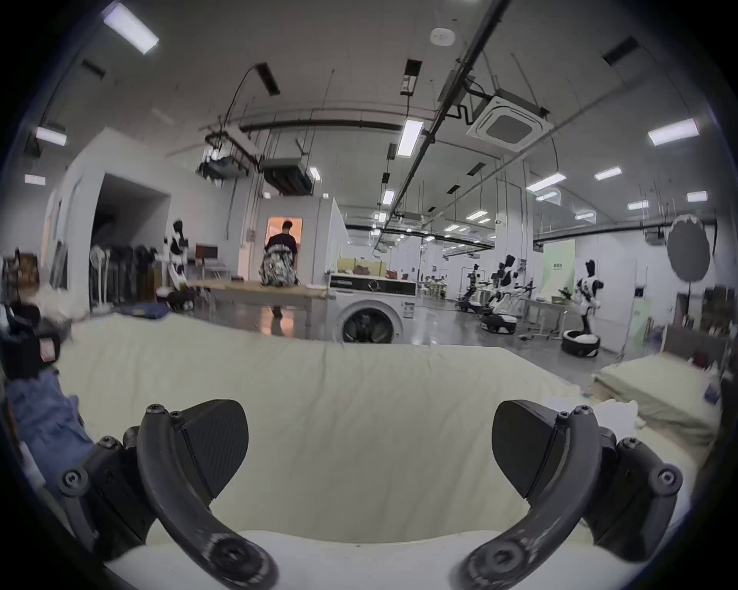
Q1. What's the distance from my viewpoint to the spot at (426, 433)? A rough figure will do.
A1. around 36 cm

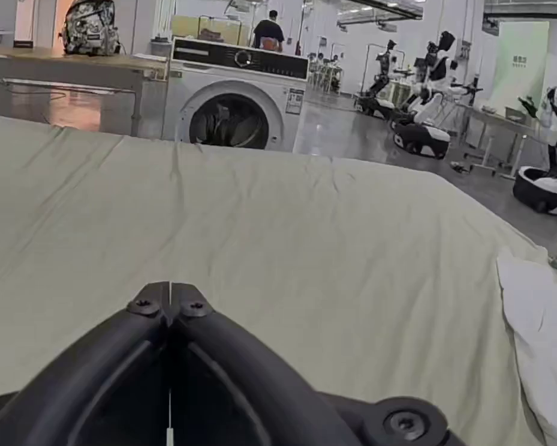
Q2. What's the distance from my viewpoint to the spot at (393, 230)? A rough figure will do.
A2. around 65 cm

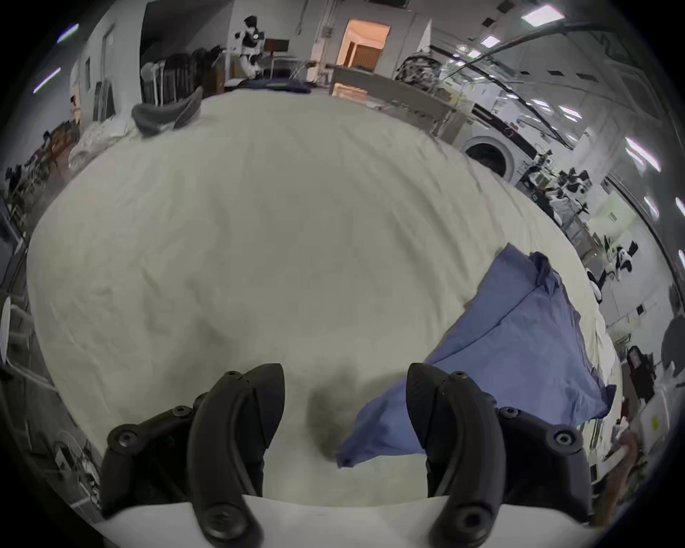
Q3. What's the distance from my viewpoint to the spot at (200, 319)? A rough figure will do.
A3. around 13 cm

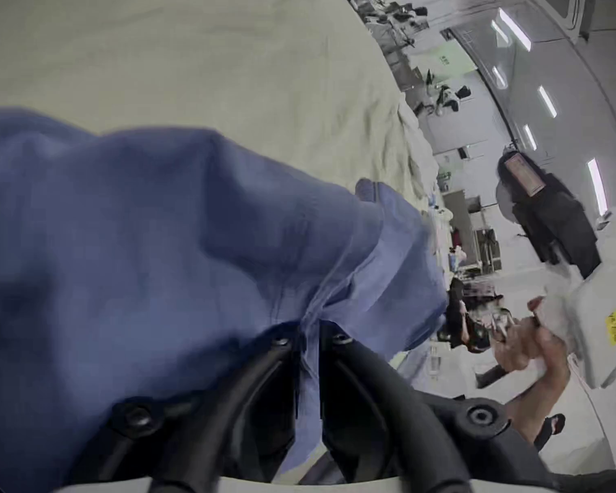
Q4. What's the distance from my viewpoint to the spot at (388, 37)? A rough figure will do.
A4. around 312 cm

